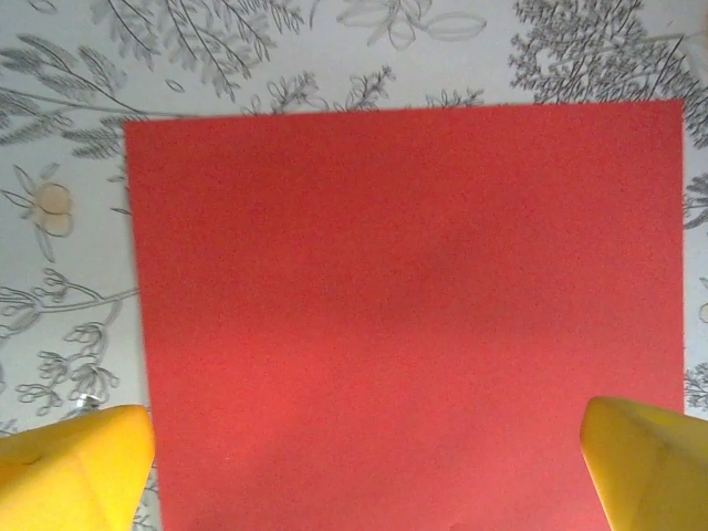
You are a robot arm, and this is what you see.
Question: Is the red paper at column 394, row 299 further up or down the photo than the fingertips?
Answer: up

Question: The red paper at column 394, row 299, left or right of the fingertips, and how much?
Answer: 1.1 centimeters right

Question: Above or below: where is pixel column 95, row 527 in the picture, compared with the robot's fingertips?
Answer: below

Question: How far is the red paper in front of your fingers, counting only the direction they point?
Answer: 6.2 centimeters

